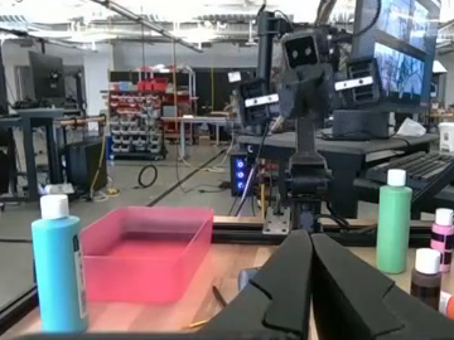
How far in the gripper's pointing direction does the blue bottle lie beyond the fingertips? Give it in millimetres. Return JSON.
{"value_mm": 285}
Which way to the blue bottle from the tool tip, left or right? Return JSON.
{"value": "left"}
